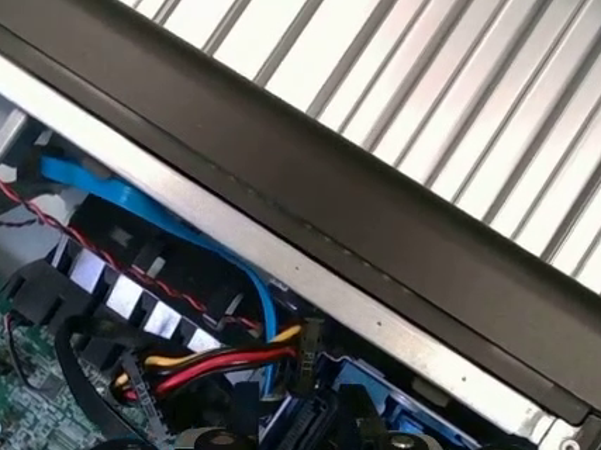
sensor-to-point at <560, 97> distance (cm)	34.9
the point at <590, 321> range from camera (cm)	16.1
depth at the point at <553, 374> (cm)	15.6
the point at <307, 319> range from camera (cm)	16.0
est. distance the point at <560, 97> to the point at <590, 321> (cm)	22.8
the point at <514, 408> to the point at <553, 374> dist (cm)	1.4
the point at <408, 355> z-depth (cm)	15.9
